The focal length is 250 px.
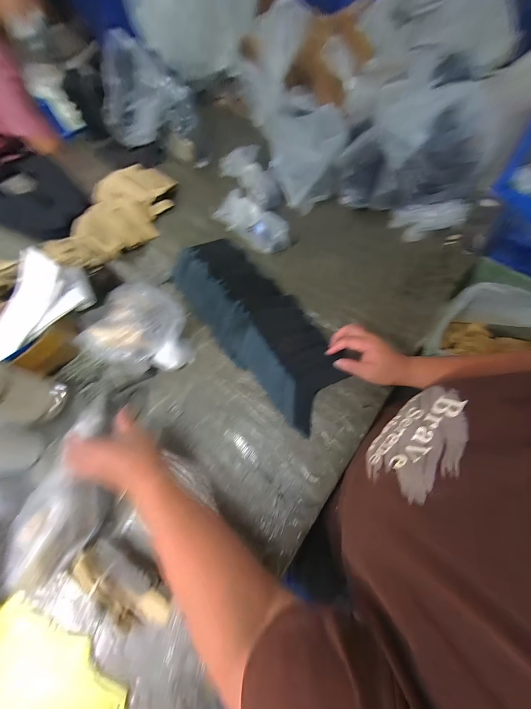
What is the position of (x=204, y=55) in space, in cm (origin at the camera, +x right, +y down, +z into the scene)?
(-18.3, -89.6, 74.3)

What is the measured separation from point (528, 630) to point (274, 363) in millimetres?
369

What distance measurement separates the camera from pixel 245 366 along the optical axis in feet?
1.52

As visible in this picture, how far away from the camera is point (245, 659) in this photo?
0.21 meters

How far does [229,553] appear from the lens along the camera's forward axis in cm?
28.4

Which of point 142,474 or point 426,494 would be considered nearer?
point 426,494

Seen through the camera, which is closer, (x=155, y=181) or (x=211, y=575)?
(x=211, y=575)

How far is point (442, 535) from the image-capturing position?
0.602ft

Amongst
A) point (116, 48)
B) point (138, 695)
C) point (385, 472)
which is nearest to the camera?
point (385, 472)

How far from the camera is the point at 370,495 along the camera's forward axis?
0.843 feet

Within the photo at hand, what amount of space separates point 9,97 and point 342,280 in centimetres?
106.0

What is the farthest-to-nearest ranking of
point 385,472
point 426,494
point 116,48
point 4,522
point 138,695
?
1. point 116,48
2. point 4,522
3. point 138,695
4. point 385,472
5. point 426,494

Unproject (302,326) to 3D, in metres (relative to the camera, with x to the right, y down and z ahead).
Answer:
(0.074, -0.056, 0.487)

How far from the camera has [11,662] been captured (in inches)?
13.88

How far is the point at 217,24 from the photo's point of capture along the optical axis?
24.52 inches

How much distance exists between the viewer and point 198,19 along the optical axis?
659 millimetres

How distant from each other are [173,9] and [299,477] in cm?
121.9

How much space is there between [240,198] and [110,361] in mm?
440

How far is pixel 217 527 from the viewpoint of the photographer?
12.00 inches

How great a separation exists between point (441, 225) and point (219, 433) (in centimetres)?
63.0

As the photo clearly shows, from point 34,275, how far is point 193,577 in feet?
1.76

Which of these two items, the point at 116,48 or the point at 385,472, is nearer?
the point at 385,472

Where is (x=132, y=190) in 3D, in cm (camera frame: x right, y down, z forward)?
(-35.3, -43.3, 65.3)
